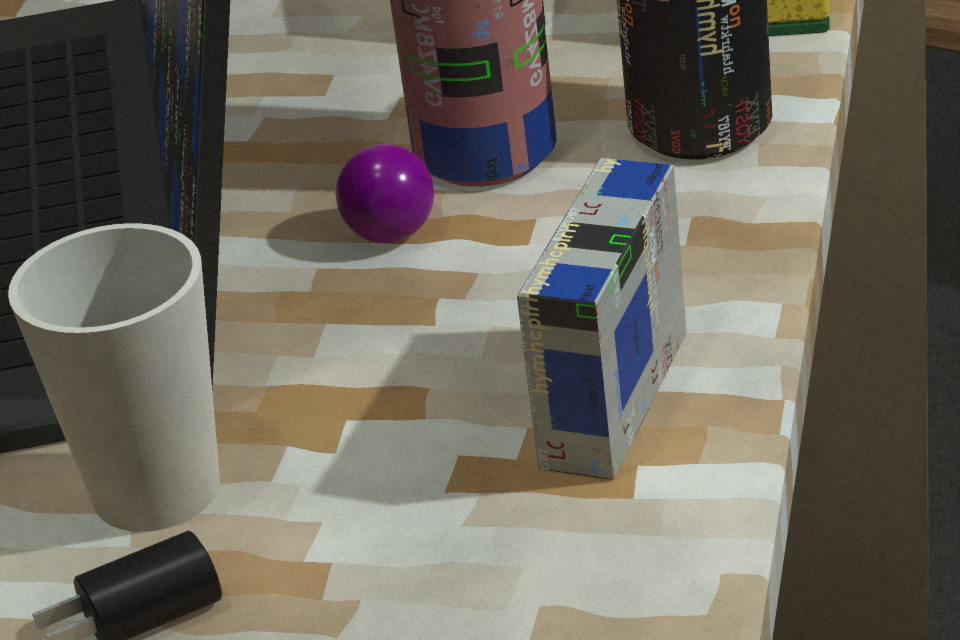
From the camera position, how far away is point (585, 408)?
81.9 centimetres

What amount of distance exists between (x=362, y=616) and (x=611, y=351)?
4.83 inches

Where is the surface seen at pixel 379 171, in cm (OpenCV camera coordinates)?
(-4.0, -5.9, 95.1)

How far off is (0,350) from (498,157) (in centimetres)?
21.8

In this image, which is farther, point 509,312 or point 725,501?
point 509,312

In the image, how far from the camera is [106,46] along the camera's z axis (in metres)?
1.12

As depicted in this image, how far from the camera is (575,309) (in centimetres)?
79.5

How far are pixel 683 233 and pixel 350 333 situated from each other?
14.1cm

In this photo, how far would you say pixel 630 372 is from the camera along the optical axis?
0.84 meters

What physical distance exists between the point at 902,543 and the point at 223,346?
3.261ft

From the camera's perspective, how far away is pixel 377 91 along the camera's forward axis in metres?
1.08

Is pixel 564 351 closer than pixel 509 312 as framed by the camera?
Yes

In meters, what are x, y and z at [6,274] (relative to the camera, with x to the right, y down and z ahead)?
(-0.190, -0.018, 0.964)

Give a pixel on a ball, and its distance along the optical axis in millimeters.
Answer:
(384, 193), 949 millimeters

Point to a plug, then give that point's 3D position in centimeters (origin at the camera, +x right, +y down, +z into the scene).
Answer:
(137,592), at (-11.2, 8.9, 78.3)

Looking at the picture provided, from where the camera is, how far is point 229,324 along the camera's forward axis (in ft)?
3.08

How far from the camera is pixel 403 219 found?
3.132ft

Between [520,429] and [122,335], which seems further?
[520,429]

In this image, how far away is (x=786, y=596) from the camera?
1.87 m
